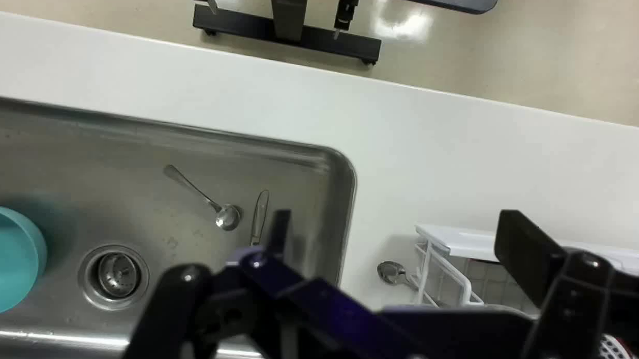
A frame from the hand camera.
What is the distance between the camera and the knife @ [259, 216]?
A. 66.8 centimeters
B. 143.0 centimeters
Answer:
A. 66.8 centimeters
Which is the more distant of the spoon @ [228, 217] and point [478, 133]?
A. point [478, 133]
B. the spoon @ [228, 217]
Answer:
B. the spoon @ [228, 217]
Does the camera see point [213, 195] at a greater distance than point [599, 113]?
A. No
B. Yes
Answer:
A. No
